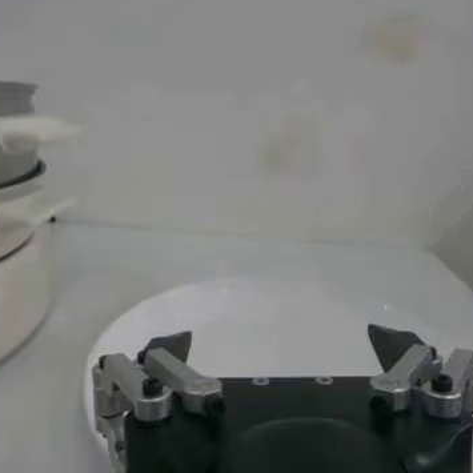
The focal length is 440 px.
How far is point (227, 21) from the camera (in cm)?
63.1
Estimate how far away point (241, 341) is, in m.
0.416
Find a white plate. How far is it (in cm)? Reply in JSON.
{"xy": [251, 317], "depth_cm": 45.8}
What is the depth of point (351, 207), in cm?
70.5
